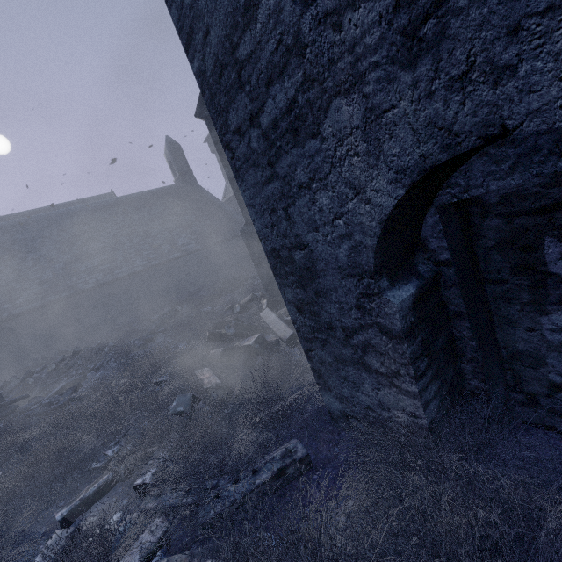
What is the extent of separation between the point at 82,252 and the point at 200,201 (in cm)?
941

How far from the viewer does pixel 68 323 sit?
15.1 metres

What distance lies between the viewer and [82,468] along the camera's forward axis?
137 inches

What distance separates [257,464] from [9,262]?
21113 millimetres

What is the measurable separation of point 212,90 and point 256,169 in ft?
2.35

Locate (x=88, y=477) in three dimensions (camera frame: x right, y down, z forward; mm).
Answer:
(-2233, 2274, 3256)

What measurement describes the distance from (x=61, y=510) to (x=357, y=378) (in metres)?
3.25

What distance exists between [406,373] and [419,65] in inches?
62.0

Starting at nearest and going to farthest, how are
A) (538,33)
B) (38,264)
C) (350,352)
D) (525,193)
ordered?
(538,33), (525,193), (350,352), (38,264)

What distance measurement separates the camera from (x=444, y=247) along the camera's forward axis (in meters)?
1.80

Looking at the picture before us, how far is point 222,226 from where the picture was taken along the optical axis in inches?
830

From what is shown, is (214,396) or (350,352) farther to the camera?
(214,396)

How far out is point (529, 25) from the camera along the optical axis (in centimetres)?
82

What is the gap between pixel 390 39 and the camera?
111 cm

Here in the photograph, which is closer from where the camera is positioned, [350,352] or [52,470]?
[350,352]

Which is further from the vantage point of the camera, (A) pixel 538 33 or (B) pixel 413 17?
(B) pixel 413 17

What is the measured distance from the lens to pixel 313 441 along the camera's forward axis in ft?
8.80

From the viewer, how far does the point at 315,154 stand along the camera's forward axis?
1623mm

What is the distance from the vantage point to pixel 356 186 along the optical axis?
1.50 meters

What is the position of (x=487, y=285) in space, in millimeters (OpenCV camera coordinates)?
(1397, 33, 1898)

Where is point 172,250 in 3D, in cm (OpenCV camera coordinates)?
(-716, -200, 1856)

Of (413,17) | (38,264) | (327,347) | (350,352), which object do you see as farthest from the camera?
(38,264)

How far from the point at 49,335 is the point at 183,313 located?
8.87 metres
